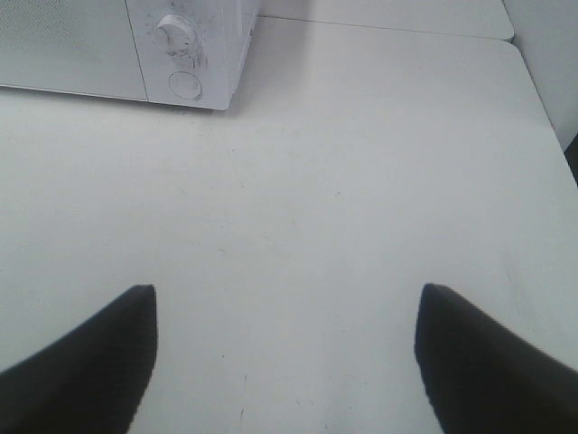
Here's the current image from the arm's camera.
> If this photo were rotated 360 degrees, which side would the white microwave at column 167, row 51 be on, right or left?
left
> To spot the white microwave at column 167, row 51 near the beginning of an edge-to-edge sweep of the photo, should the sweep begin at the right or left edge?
left
